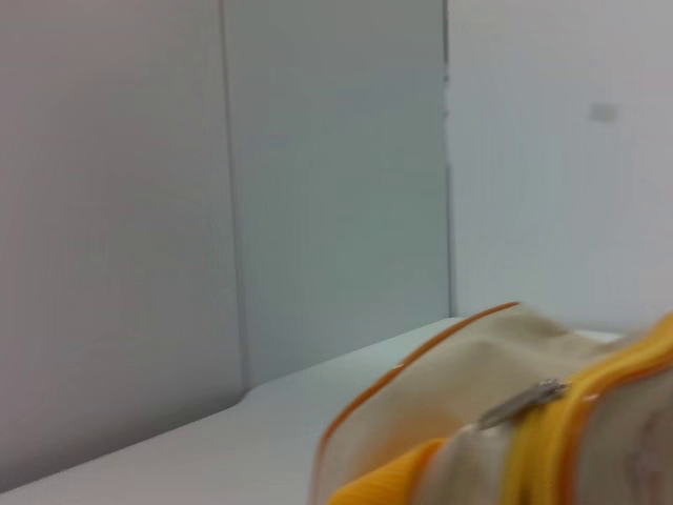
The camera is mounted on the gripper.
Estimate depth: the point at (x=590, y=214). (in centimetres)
79.4 centimetres

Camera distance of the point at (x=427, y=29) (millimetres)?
786 millimetres

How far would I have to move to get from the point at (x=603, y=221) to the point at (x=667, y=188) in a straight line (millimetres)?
78 millimetres

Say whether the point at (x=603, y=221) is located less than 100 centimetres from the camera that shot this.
Yes

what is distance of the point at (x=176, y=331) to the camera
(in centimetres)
54.7 centimetres

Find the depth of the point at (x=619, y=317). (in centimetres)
79.0 centimetres

